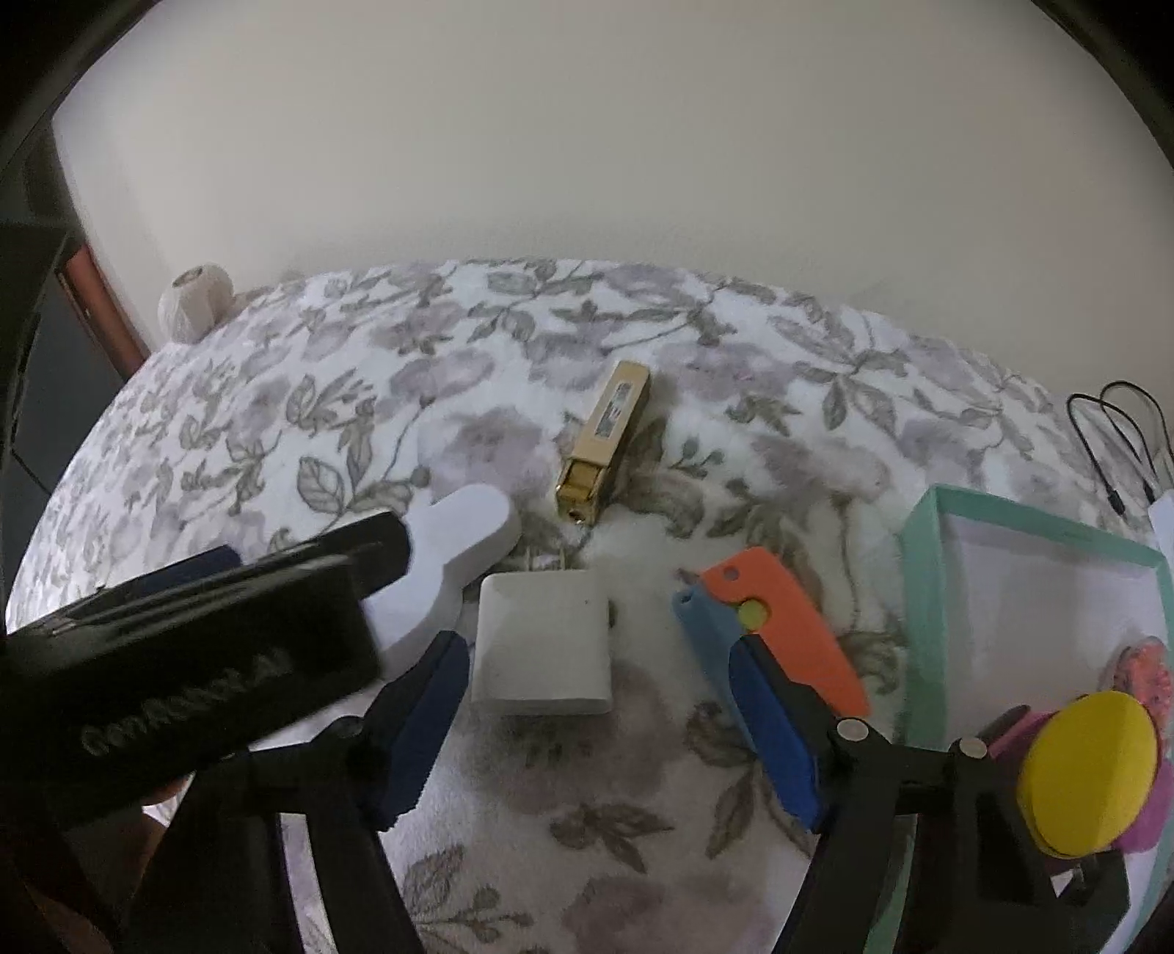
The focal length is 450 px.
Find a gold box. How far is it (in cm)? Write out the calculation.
Position in the image: (606, 441)
Opposite edges: (580, 432), (625, 449)
Apparent span = √((625 − 580)² + (449 − 432)²) = 48 px
True span ≈ 2.0 cm
Distance = focal length × true span ÷ apparent span = 450 × 2.0 ÷ 48 = 18.8 cm
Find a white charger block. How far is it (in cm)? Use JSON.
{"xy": [544, 654], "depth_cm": 12.5}
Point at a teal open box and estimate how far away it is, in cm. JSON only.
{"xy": [918, 558], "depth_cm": 13.8}
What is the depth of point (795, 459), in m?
0.184
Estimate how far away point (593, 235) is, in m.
0.320
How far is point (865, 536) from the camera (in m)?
0.161
